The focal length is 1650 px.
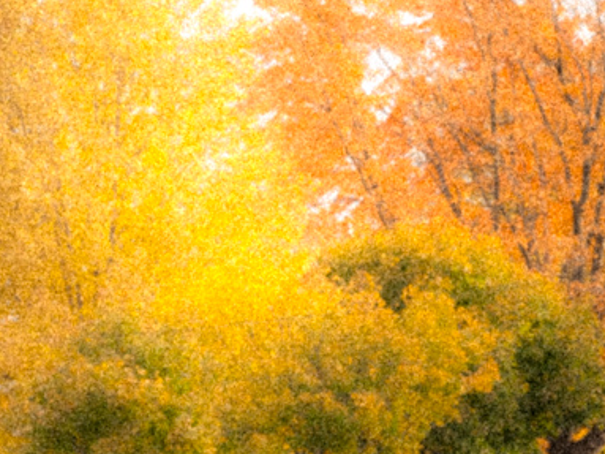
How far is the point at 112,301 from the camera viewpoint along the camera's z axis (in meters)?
32.2

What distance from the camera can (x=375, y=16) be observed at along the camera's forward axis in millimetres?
45030

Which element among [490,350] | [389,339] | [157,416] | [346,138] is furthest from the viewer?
[346,138]

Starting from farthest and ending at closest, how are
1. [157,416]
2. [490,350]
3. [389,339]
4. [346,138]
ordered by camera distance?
[346,138], [490,350], [389,339], [157,416]

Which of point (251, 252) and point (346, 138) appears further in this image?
point (346, 138)

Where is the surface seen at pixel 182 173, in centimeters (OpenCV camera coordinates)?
(-243, -109, 3340)

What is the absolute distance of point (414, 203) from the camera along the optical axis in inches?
1802

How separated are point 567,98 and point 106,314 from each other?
69.3ft

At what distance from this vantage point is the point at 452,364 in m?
32.7

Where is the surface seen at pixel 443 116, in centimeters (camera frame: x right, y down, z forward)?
(373, -294, 4434)

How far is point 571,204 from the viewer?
4497 centimetres

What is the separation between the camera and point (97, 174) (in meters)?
32.9

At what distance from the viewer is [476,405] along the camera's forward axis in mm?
38293

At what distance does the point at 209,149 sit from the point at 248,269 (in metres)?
2.82

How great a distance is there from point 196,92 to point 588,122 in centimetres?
1354

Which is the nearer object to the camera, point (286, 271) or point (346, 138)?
point (286, 271)

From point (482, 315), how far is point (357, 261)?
3.13m

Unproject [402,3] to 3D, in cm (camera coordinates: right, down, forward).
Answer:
(267, -600, 4499)

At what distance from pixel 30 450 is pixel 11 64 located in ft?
33.0

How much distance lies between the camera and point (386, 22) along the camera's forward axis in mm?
44917

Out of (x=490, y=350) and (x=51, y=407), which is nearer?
(x=51, y=407)

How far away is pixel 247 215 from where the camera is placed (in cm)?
3376

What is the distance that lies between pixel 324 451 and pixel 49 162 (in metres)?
8.18
